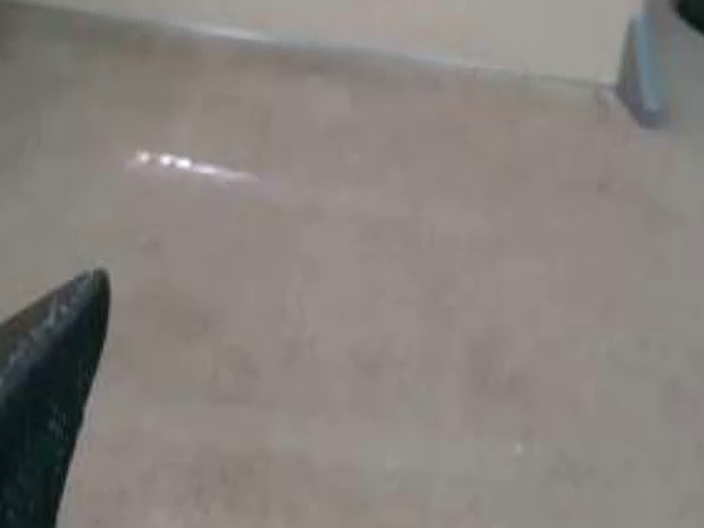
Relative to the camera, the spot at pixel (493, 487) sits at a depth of 71.9 centimetres.
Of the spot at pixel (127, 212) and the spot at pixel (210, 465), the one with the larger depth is the spot at pixel (127, 212).
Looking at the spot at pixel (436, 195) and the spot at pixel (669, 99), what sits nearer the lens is the spot at pixel (436, 195).
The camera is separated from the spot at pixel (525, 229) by 106.3 centimetres.
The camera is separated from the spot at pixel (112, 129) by 112.0 centimetres.
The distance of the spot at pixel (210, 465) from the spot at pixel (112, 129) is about 54.5 centimetres.
